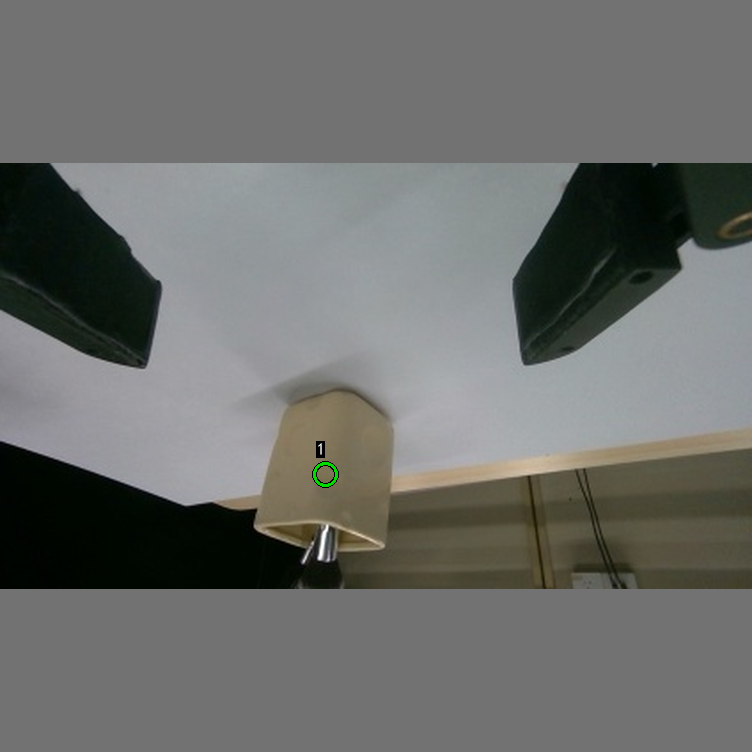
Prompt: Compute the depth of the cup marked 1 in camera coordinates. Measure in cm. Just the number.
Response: 26.6

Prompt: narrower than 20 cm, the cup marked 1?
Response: Yes.

